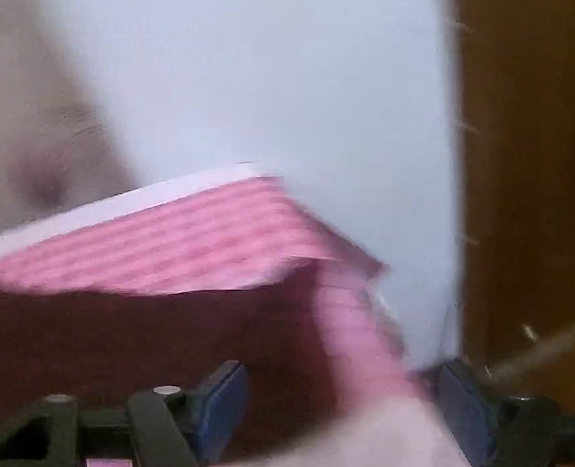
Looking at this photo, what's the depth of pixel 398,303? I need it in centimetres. Somewhere near 64.0 centimetres.
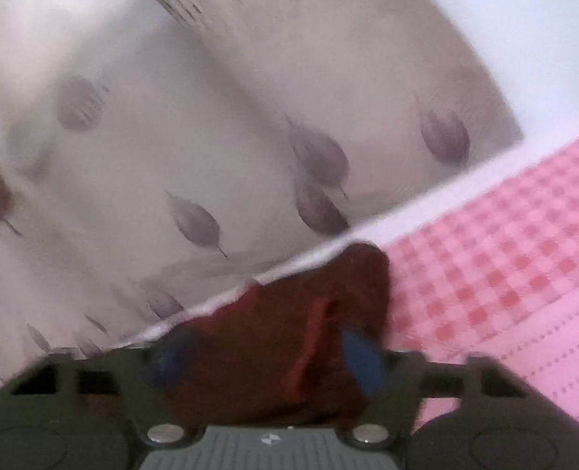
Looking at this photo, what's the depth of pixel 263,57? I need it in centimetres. Somewhere near 29.8 centimetres.
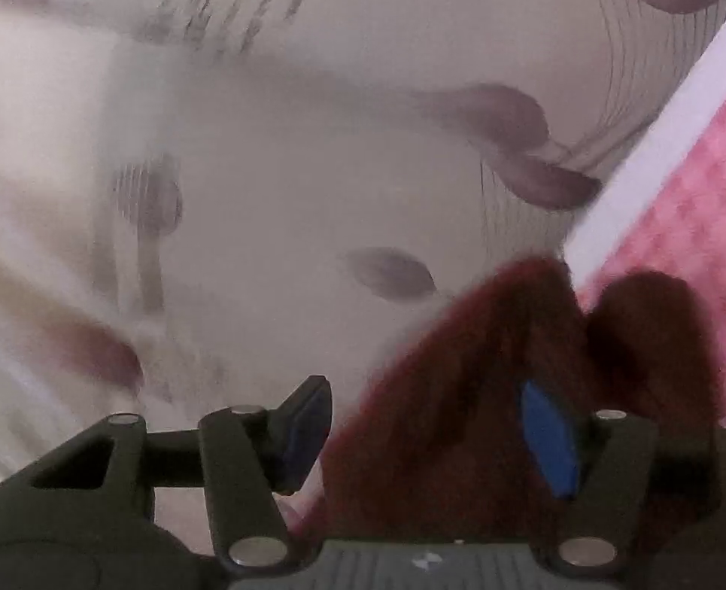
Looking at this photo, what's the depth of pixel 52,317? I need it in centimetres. Somewhere near 54.9 centimetres.
